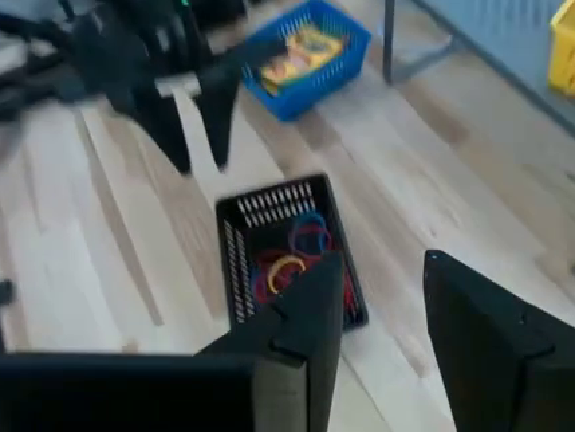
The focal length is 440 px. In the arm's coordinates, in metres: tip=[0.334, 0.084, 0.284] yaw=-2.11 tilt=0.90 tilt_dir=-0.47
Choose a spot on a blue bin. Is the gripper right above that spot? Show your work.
Blue bin: at (295, 98)
Where the gripper would land: (390, 396)
Gap right in the image: about -0.093 m
Gap up in the image: about 0.315 m
Image right, in the arm's axes = (cos(yaw), sin(yaw)) = (cos(-2.11), sin(-2.11)) = (-0.513, -0.858)
Image up, in the arm's axes = (-sin(yaw), cos(yaw)) = (0.858, -0.513)
Move = gap right * image right + gap up * image up = -0.093 * (-0.513, -0.858) + 0.315 * (0.858, -0.513) = (0.318, -0.082) m
Goal = tip + move = (0.334, 0.084) + (0.318, -0.082) = (0.652, 0.002) m
Distance to move = sqrt(0.318^2 + (-0.082)^2) = 0.328 m
Lined up (within 0.02 m)? 0.328 >= 0.02, so no
